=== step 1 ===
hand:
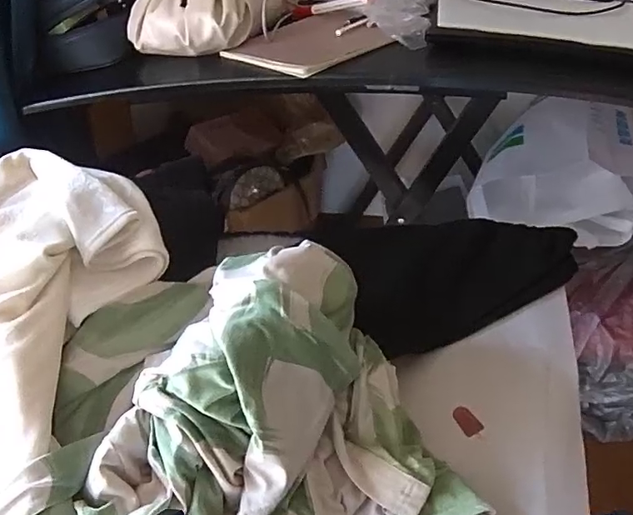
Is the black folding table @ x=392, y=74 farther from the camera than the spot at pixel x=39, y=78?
No
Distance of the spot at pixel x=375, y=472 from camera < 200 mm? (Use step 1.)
No
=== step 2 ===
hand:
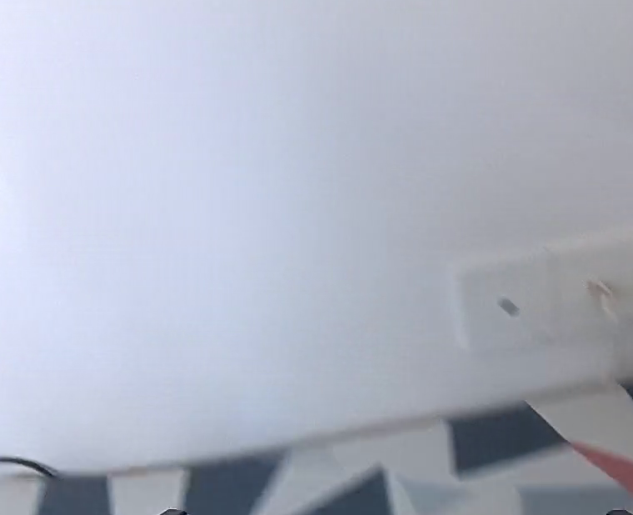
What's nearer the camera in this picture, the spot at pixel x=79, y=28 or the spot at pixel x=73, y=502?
Depth-wise, of the spot at pixel x=79, y=28 and the spot at pixel x=73, y=502, the nearer is the spot at pixel x=79, y=28.
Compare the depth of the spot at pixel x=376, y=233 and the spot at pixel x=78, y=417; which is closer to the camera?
Out of the spot at pixel x=376, y=233 and the spot at pixel x=78, y=417, closest to the camera is the spot at pixel x=376, y=233.
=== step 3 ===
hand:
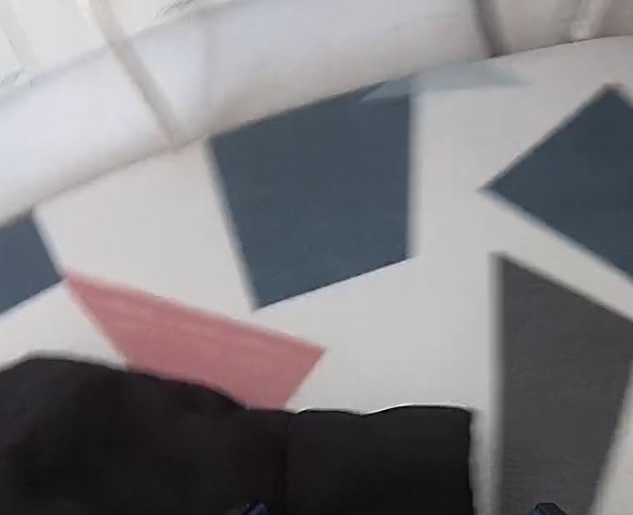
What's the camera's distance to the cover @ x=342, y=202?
The estimated depth of the cover @ x=342, y=202 from the camera is 228 mm.
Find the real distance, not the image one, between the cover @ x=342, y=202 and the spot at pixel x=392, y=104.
The segment joining the cover @ x=342, y=202 and the spot at pixel x=392, y=104 has a length of 62 mm.
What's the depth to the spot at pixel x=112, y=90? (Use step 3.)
The image puts the spot at pixel x=112, y=90 at a depth of 257 mm.
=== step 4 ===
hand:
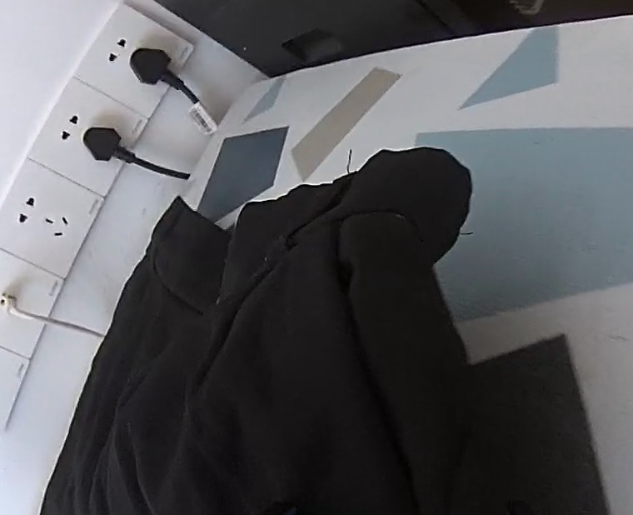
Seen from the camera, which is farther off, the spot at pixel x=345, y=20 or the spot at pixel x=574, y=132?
When the spot at pixel x=345, y=20 and the spot at pixel x=574, y=132 are compared by camera distance, the farther is the spot at pixel x=345, y=20.
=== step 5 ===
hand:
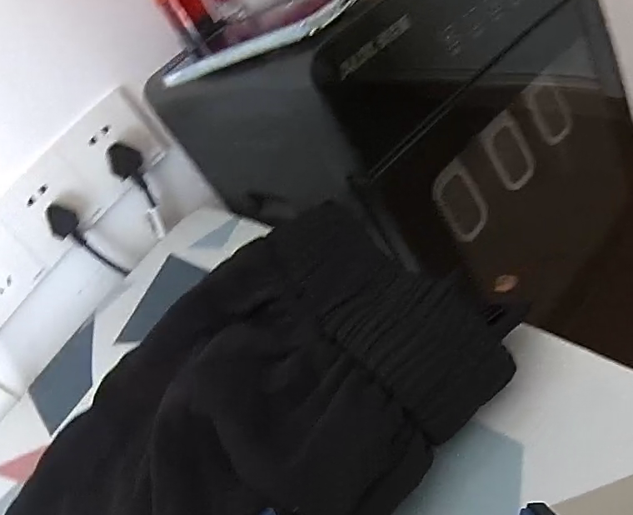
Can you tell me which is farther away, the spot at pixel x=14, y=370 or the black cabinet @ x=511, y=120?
Depth comparison of the spot at pixel x=14, y=370 and the black cabinet @ x=511, y=120: the farther is the spot at pixel x=14, y=370.
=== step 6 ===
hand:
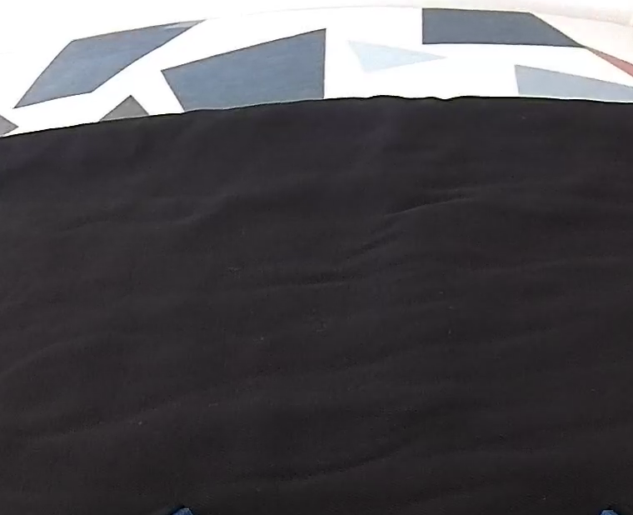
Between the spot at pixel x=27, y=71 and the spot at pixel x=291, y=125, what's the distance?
The distance of the spot at pixel x=27, y=71 from the spot at pixel x=291, y=125 is about 276 mm.
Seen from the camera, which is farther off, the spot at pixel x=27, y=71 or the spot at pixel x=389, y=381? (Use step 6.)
Between the spot at pixel x=27, y=71 and the spot at pixel x=389, y=381, the one lying at greater depth is the spot at pixel x=27, y=71.
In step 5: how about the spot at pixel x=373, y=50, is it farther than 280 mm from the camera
Yes
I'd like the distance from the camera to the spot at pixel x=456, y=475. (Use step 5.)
Measured from the camera, the spot at pixel x=456, y=475 is 274 mm away.
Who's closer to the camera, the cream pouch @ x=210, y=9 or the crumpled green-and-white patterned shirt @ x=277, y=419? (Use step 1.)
Of the cream pouch @ x=210, y=9 and the crumpled green-and-white patterned shirt @ x=277, y=419, the lower depth value goes to the crumpled green-and-white patterned shirt.
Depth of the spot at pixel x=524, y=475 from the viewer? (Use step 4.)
The spot at pixel x=524, y=475 sits 160 mm from the camera.
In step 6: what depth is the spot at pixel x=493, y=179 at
The estimated depth of the spot at pixel x=493, y=179 from the camera is 228 mm.
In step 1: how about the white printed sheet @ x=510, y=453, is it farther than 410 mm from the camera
Yes
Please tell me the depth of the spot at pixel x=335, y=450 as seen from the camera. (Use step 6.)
The range from the camera to the spot at pixel x=335, y=450 is 158 mm.
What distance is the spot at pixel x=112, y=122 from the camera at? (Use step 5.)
From where the picture was taken, the spot at pixel x=112, y=122 is about 593 mm away.
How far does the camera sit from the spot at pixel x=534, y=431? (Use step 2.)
The spot at pixel x=534, y=431 appears at a camera distance of 546 mm.
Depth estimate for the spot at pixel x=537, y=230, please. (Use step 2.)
The distance from the camera to the spot at pixel x=537, y=230 comes out to 477 mm.
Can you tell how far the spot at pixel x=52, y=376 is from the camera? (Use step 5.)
Seen from the camera, the spot at pixel x=52, y=376 lies at a depth of 570 mm.
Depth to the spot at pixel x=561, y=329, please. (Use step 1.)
The estimated depth of the spot at pixel x=561, y=329 from the camera is 655 mm.
